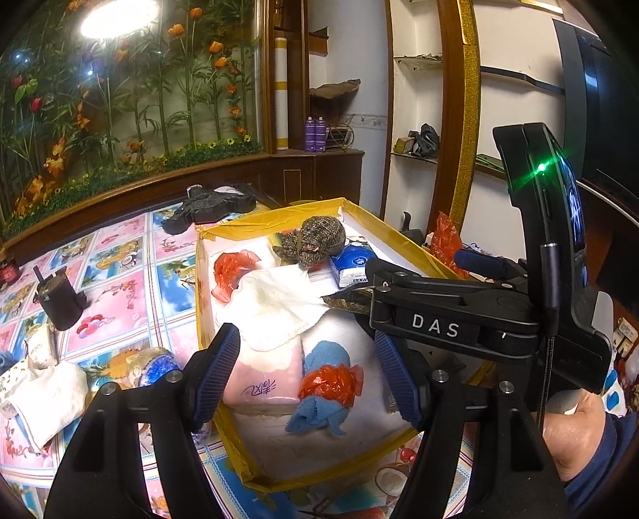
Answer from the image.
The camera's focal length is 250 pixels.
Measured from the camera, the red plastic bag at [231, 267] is 254 mm away.
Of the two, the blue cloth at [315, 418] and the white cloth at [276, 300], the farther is the white cloth.
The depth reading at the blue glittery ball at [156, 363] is 148 mm.
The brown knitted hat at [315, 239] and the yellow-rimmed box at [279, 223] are 127 mm apart.
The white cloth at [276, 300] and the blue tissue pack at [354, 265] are 92 mm apart.
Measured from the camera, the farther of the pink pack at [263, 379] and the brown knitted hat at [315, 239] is the brown knitted hat.
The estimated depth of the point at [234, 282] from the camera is 246 mm.
